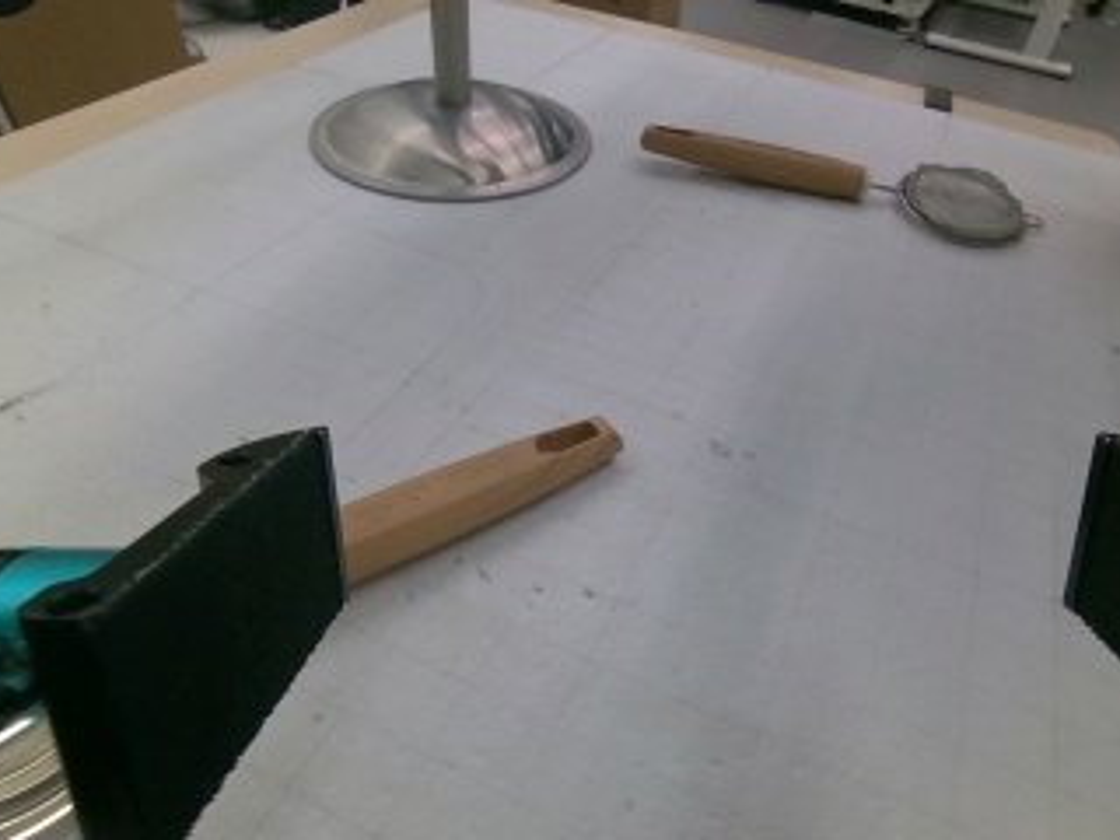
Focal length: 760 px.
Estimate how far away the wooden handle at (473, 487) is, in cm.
23.1
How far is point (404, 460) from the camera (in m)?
0.246
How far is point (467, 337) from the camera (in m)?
0.294
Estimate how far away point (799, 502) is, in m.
0.250
